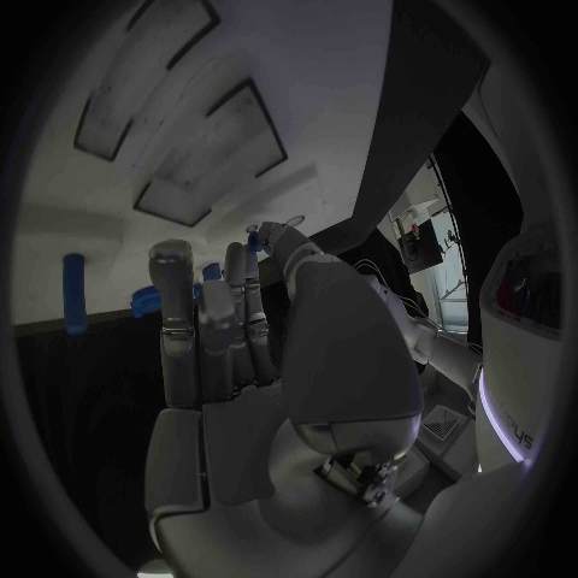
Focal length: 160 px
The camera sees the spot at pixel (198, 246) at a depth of 0.146 m.
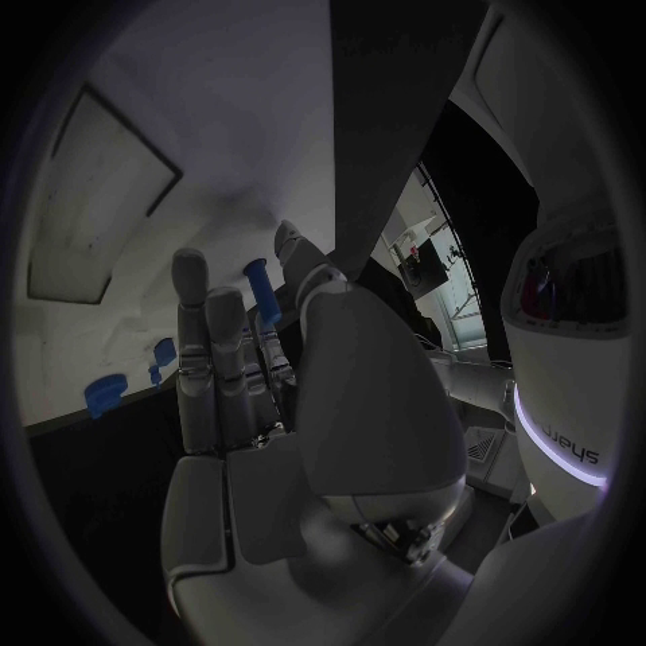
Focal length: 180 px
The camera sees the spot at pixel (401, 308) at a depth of 1.240 m.
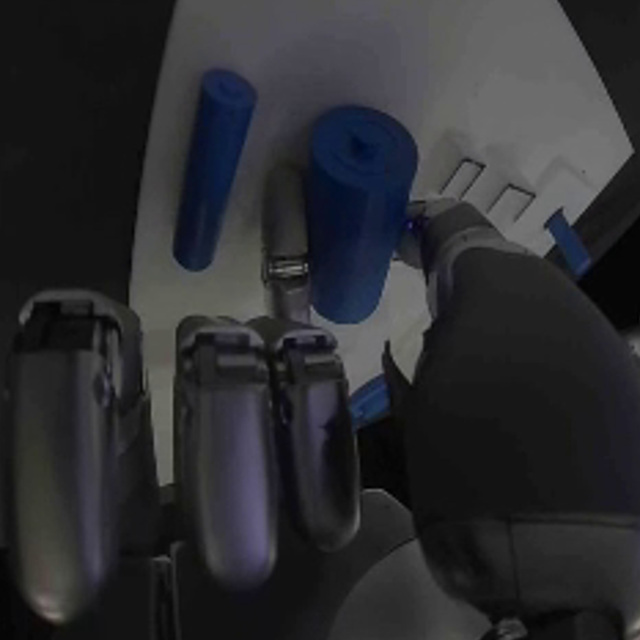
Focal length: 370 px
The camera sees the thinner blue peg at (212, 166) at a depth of 0.089 m.
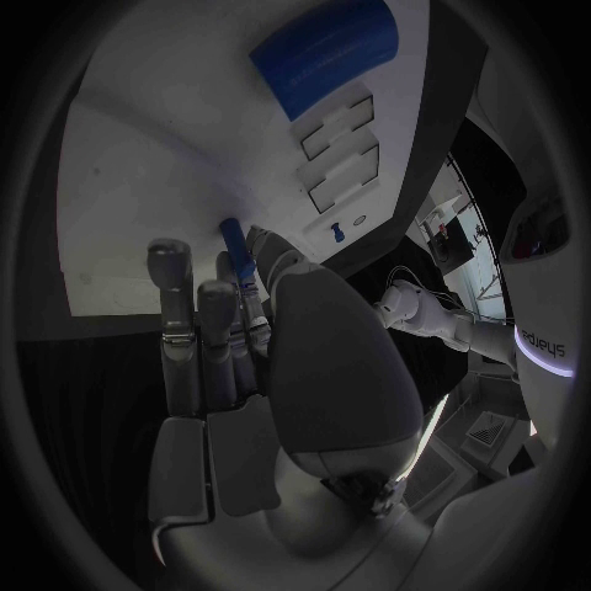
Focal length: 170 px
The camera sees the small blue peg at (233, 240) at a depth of 0.117 m.
